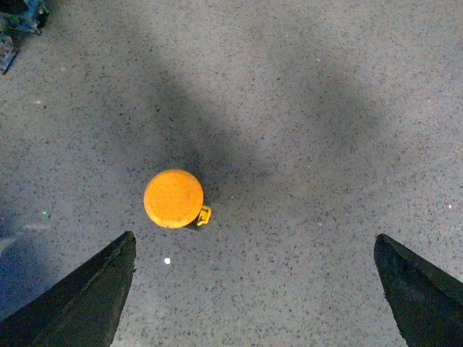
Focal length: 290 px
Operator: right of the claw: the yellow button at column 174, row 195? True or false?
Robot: false
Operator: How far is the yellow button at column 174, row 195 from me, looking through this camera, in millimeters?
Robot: It's 184 mm away.
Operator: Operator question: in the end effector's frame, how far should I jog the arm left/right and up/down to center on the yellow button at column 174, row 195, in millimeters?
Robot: Shift 44 mm left and 33 mm down.
